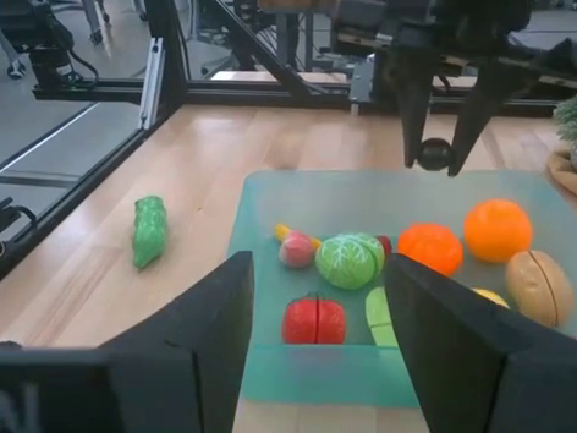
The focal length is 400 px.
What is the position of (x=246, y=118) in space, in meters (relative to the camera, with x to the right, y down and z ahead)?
(-0.067, -0.155, 0.622)

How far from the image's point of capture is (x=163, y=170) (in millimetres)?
500

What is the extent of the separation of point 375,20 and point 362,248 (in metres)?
0.163

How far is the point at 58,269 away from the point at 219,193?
179 mm

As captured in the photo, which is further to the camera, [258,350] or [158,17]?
[158,17]

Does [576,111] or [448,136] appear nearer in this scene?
[576,111]

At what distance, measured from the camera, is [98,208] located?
17.16 inches

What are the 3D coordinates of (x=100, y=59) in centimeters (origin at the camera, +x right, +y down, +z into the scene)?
(-172.0, -143.9, 355.7)

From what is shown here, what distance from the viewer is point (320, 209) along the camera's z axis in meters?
0.368

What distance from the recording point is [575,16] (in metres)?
4.194

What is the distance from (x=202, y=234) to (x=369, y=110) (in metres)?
0.359

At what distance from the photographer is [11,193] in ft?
6.655

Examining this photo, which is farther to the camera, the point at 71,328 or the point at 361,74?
the point at 361,74

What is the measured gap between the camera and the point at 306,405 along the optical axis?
9.76 inches

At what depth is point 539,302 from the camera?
27.8 centimetres

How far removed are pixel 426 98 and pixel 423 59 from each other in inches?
1.02

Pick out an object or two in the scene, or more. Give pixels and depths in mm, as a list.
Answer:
- dark ball [435,152]: 275 mm

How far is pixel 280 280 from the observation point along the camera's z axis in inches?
13.40
